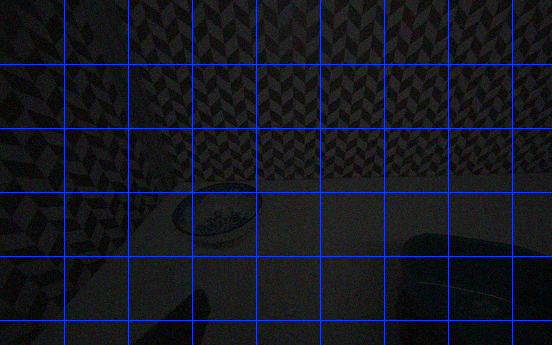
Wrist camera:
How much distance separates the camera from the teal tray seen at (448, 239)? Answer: Roughly 22.2 centimetres
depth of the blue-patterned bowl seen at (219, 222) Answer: Roughly 34.4 centimetres
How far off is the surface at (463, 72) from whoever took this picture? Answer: Roughly 41.2 centimetres
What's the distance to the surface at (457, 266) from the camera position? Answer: Roughly 23.4 centimetres
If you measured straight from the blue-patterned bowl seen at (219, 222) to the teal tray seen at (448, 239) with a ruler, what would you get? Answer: Roughly 33.1 centimetres
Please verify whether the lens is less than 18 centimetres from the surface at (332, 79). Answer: Nope
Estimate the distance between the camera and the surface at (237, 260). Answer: Roughly 29.0 centimetres
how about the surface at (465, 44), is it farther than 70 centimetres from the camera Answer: Nope
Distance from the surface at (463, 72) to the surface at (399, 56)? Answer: Roughly 14.7 centimetres
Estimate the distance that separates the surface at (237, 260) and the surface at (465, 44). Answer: Roughly 57.9 centimetres
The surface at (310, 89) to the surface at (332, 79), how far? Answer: Roughly 5.0 centimetres
